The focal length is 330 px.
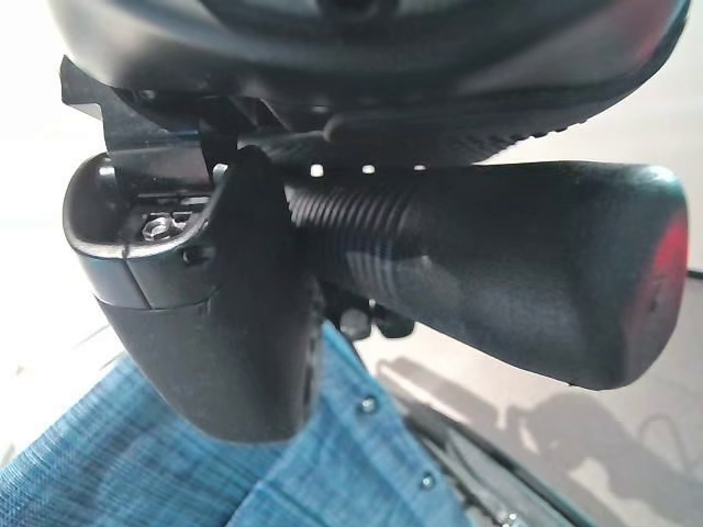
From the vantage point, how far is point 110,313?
66 millimetres

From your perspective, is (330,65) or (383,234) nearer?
(330,65)

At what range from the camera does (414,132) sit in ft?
0.22

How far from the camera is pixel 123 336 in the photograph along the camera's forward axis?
0.229 ft

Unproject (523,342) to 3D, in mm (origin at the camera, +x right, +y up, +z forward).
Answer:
(32, -13, 62)

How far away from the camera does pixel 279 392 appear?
3.43 inches

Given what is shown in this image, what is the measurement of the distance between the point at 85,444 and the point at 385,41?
0.15 m

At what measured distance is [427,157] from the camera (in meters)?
0.08

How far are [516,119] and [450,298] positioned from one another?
0.117 feet

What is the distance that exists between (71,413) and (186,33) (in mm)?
127

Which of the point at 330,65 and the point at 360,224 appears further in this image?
the point at 360,224

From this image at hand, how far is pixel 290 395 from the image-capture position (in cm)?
9.1

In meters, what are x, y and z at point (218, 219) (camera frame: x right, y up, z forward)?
(-0.025, 0.010, 0.061)

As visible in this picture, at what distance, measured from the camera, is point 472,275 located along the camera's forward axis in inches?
2.57

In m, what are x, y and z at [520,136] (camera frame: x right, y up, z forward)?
(0.035, 0.028, 0.067)

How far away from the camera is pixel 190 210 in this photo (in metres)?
0.06

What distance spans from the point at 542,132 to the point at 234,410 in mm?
93

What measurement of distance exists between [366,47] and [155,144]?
0.04 meters

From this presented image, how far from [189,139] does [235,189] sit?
0.01 meters

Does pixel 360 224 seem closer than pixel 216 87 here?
No

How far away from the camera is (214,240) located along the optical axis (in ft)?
0.20
